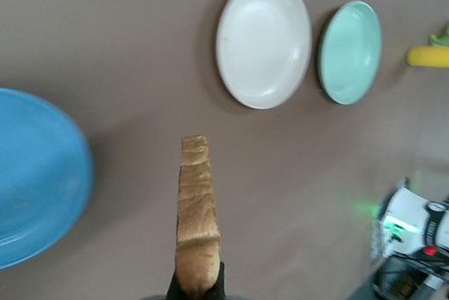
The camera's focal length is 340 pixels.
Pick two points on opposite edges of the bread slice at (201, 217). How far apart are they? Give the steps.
Actual span ≈ 1.7 cm
Opposite edges: (177, 217), (215, 218)
Span in the image = √((215 - 177)² + (218 - 217)²) = 38 px
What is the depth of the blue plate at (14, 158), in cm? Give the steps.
Actual span ≈ 19.6 cm
Opposite edges: (13, 90), (13, 264)
Span in the image = 264 - 90 = 174 px
Distance = focal length · actual span / span in the image = 340 · 19.6 / 174 = 38.3 cm
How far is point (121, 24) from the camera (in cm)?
42.1
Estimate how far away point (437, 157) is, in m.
1.239
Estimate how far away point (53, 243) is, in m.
0.435
